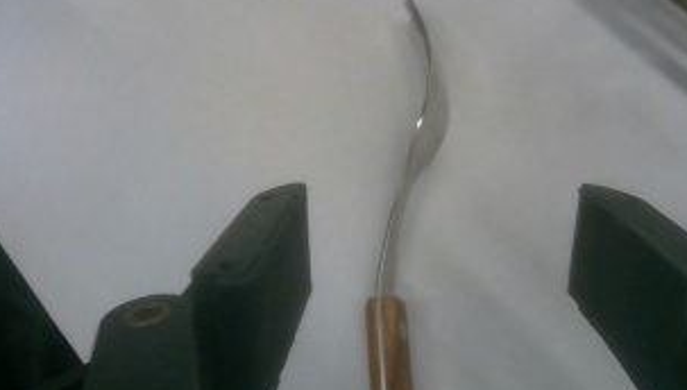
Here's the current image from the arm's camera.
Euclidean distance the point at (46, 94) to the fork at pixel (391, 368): 7 in
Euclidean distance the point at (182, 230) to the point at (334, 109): 3 in
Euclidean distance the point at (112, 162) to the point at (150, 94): 1 in
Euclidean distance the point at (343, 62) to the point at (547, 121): 3 in
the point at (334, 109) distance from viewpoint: 7 in
